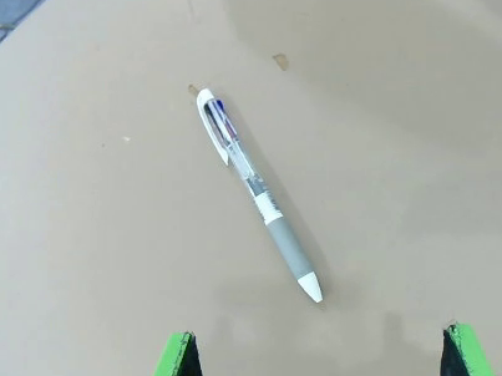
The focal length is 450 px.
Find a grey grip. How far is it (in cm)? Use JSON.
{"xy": [289, 247], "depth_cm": 24.4}
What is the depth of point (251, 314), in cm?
25.0
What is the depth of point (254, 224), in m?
0.255
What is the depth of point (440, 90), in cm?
24.9
